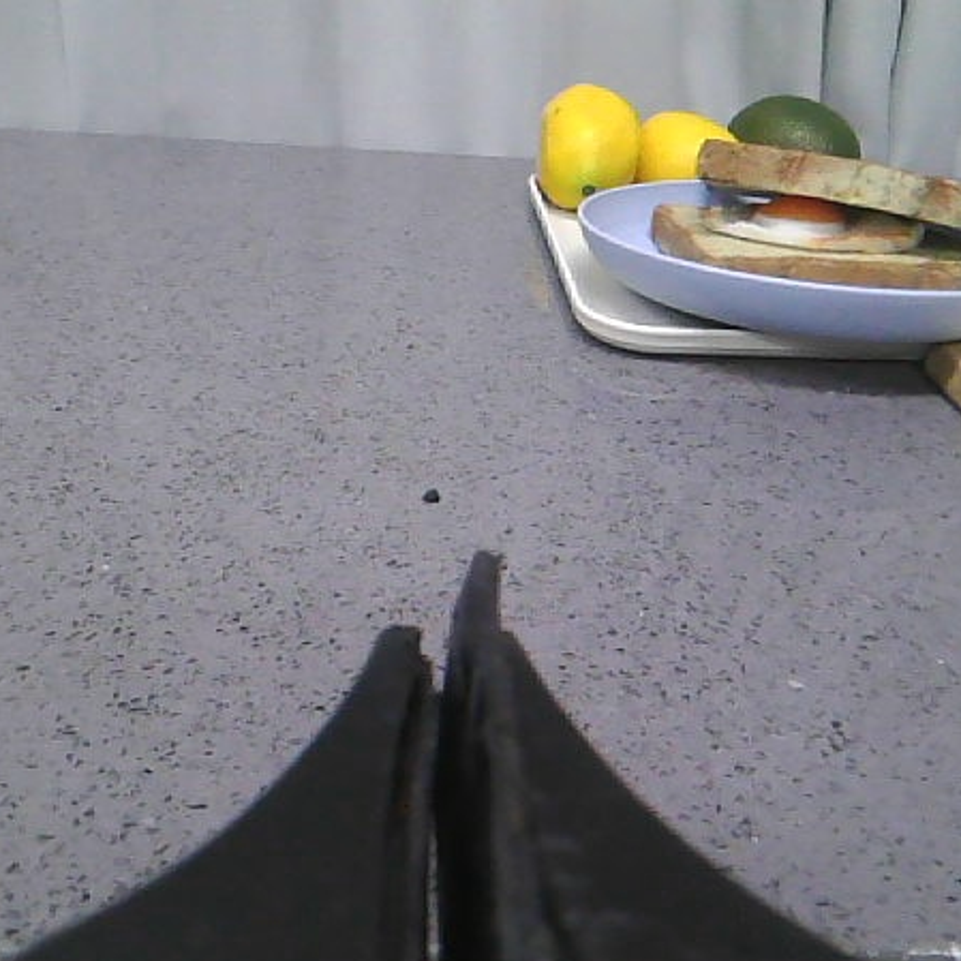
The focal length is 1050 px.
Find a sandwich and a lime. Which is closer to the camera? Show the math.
Sandwich: pixel (805, 215), depth ≈ 49.0 cm
Lime: pixel (795, 123), depth ≈ 61.8 cm
Compare the depths: 49.0 < 61.8
Answer: sandwich
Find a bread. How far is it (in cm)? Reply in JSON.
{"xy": [942, 262], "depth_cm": 48.2}
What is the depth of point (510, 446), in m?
0.378
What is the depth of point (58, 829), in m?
0.221
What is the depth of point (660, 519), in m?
0.342
